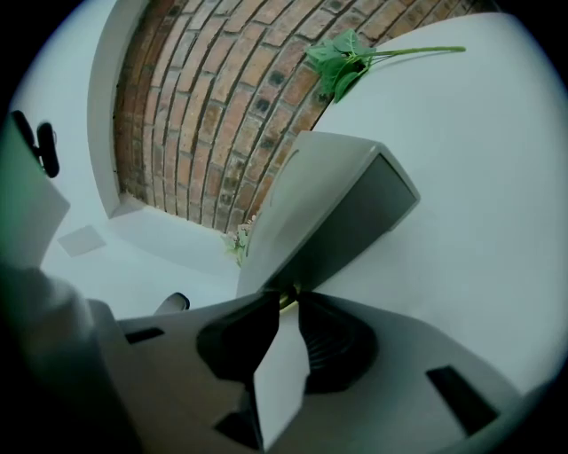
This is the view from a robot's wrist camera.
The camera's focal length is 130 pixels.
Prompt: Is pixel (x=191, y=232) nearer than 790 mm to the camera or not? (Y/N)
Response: Y.

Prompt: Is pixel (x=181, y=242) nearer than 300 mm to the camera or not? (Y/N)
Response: N.

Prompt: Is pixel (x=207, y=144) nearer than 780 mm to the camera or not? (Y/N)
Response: Y.

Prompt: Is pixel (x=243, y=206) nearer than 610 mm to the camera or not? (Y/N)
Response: Y.

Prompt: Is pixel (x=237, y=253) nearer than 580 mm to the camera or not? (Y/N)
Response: Y.

